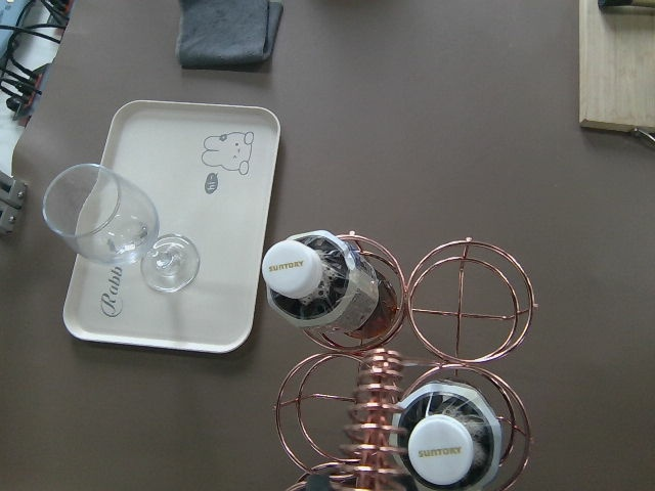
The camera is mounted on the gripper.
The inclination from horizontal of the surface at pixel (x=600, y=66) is 4°.
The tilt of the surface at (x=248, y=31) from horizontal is 5°.
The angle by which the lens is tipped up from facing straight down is 17°.
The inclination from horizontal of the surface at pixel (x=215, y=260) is 0°.
